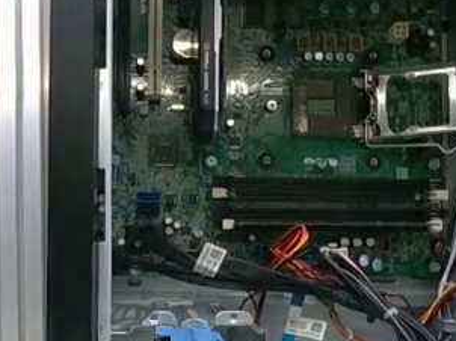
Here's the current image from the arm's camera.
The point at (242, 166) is 1.6 centimetres above the tabletop.
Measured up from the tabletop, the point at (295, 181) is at 2.1 centimetres.
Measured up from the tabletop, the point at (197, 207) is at 1.6 centimetres.
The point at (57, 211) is 17.4 centimetres above the tabletop.
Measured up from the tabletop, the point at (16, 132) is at 0.0 centimetres.
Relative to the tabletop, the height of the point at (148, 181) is 1.7 centimetres.
